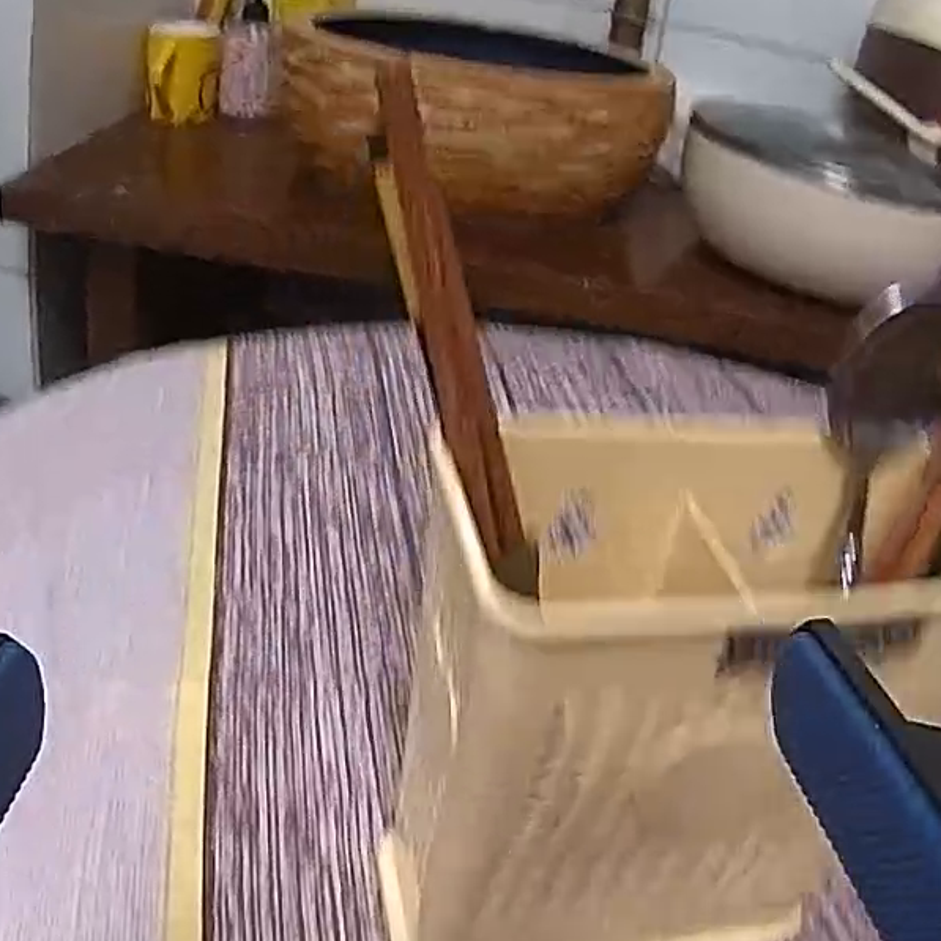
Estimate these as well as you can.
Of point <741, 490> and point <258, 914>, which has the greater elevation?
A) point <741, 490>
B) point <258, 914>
A)
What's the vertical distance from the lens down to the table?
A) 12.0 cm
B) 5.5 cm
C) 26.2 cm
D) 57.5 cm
C)
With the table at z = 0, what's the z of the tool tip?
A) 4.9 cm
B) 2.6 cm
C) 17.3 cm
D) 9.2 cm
C)
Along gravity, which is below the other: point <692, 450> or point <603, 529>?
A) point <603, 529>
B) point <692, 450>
A)
